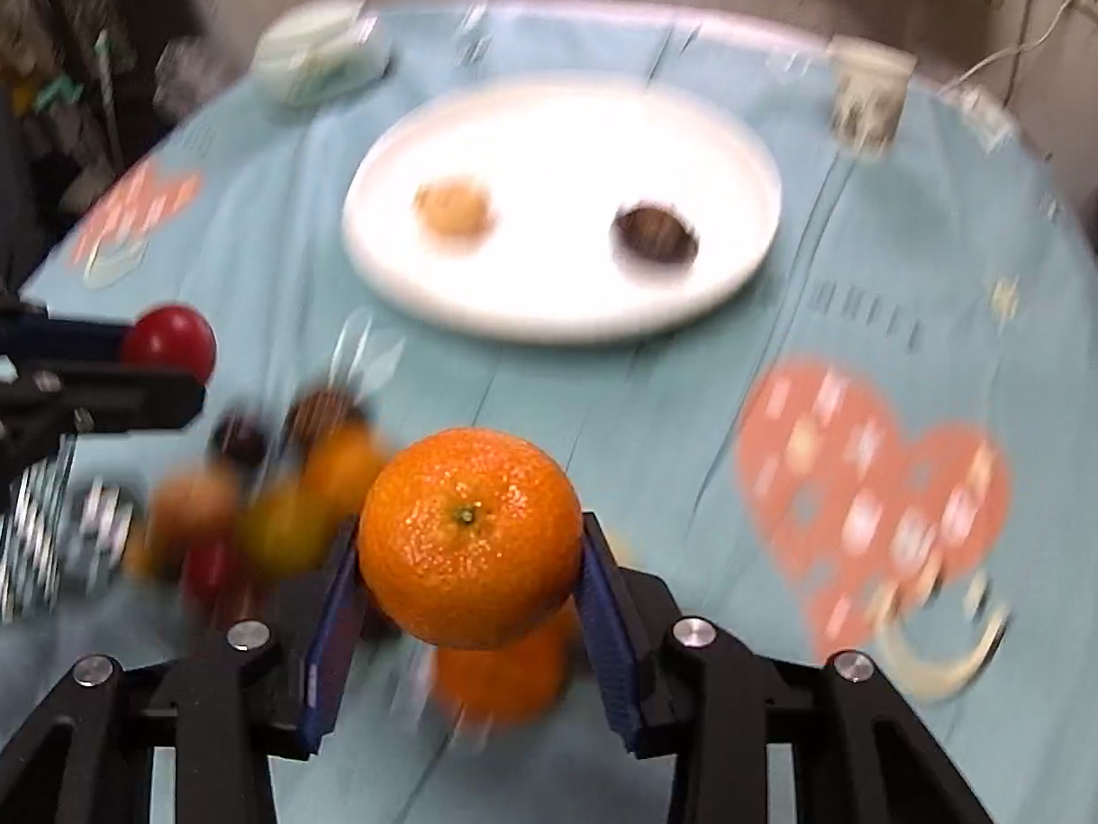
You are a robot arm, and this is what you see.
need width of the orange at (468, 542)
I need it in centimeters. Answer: Something like 4.2 centimeters.
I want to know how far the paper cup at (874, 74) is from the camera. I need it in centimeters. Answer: 27.1 centimeters or so.
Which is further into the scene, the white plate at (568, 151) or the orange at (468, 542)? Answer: The white plate lies farther out.
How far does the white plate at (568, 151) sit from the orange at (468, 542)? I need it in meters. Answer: Roughly 0.333 meters.
